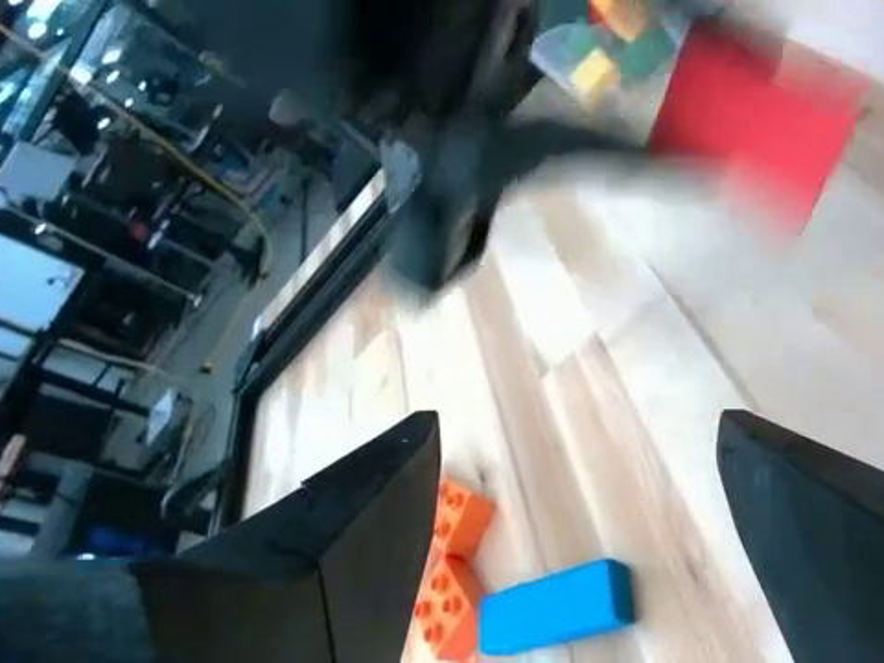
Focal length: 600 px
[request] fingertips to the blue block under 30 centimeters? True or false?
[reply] True.
